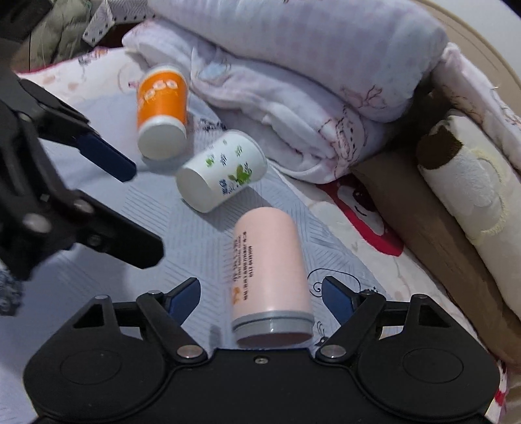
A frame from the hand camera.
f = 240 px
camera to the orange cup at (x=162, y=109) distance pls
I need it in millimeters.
242

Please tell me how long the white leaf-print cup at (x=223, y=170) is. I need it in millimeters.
98

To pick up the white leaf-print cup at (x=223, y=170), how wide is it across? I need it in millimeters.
56

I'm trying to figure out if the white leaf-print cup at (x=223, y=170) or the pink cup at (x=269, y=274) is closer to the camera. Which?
pink cup

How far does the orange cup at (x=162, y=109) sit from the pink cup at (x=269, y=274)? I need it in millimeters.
219

